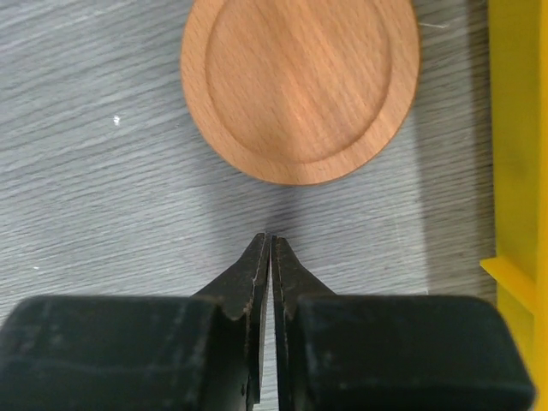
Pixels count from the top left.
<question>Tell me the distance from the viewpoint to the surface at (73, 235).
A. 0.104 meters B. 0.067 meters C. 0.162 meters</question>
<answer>C.</answer>
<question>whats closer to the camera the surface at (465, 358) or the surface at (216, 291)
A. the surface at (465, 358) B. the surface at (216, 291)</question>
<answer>A.</answer>
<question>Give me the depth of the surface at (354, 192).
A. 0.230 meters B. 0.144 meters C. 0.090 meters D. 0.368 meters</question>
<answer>B.</answer>
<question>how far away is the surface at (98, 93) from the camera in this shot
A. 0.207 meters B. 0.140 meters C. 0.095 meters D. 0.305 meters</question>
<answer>B.</answer>
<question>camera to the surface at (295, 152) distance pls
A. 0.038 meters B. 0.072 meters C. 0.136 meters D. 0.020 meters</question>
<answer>C.</answer>
